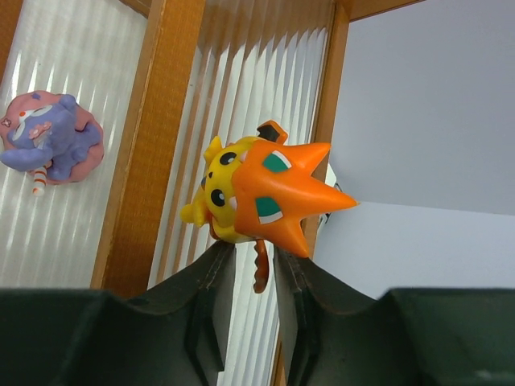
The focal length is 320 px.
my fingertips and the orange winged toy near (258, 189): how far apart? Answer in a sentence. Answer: The distance separating the orange winged toy near (258, 189) from the fingertips is 5.4 cm.
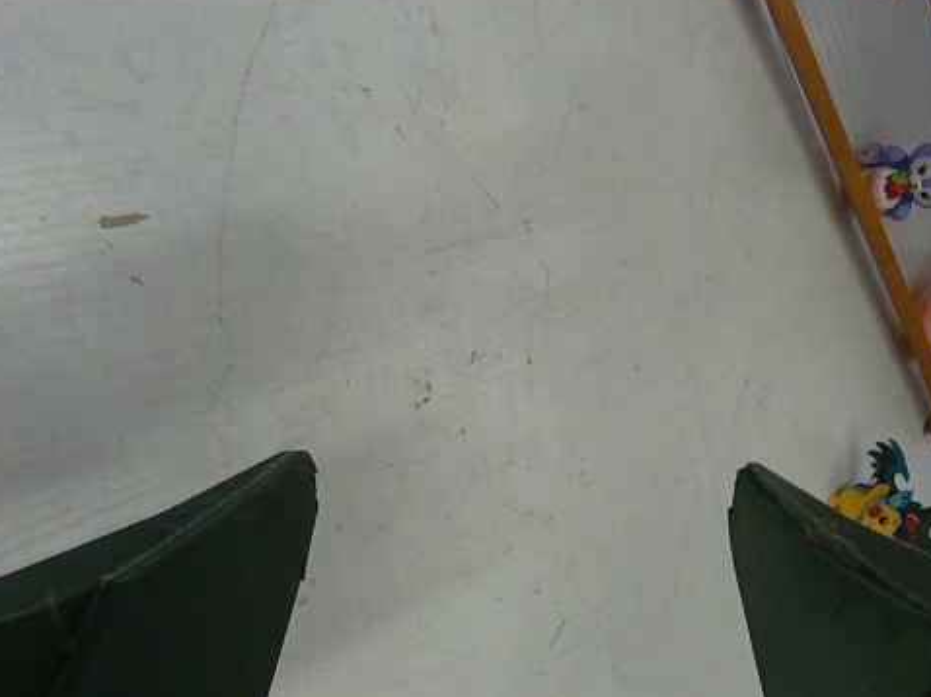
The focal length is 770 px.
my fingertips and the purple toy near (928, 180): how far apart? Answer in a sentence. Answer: The distance separating the purple toy near (928, 180) from the fingertips is 38.5 cm.
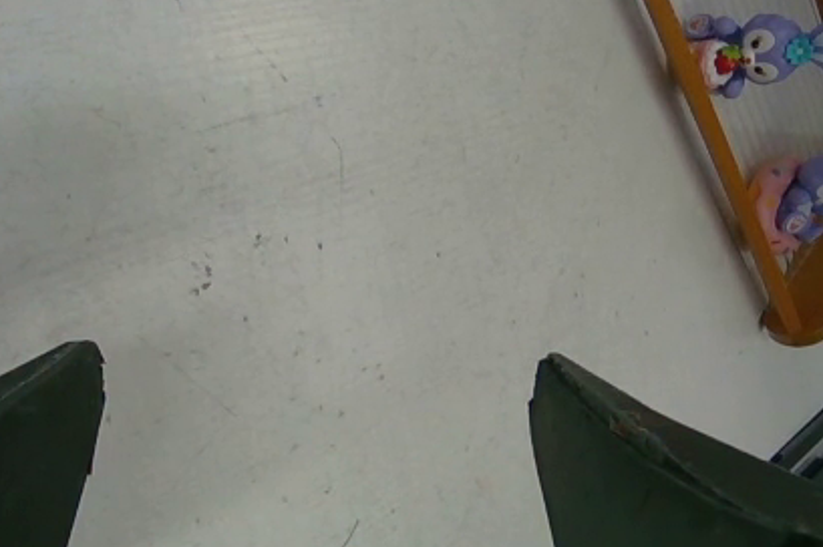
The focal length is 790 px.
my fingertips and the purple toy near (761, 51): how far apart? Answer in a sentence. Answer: The distance separating the purple toy near (761, 51) from the fingertips is 37.2 cm.
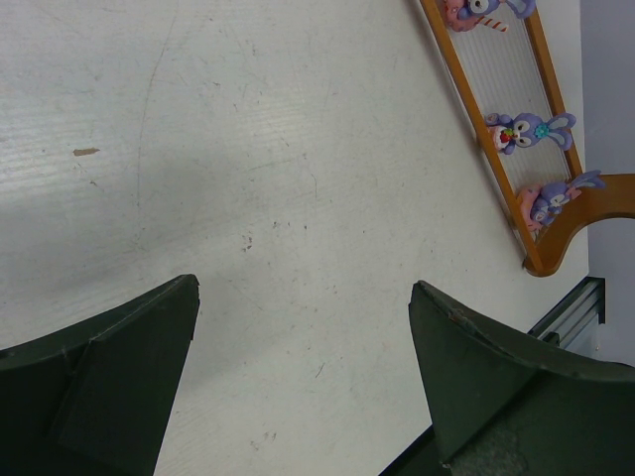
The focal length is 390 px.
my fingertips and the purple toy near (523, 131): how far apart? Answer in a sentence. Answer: The distance separating the purple toy near (523, 131) from the fingertips is 37.2 cm.
